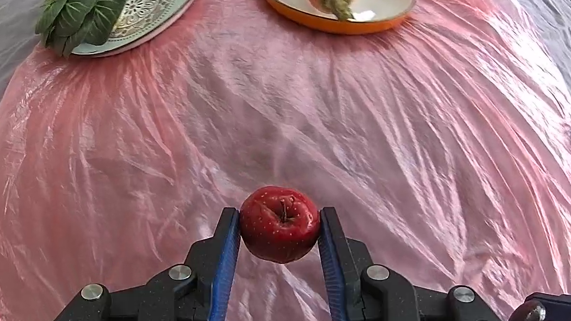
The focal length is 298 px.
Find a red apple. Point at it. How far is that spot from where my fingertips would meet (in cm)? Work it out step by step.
Where the fingertips would meet: pixel (275, 216), depth ≈ 13.1 cm
Red apple: pixel (280, 224), depth ≈ 10.2 cm
Forward = object depth - fingertip depth = 10.2 - 13.1 = -2.9 cm
Right of the fingertips ≈ 0.2 cm
Down from the fingertips ≈ -0.5 cm
Straight-line distance = √(forward² + right² + down²) = √((-2.9)² + 0.2² + (-0.5)²) = 2.9 cm
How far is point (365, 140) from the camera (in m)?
0.201
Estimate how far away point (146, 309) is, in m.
0.060
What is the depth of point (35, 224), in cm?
15.7
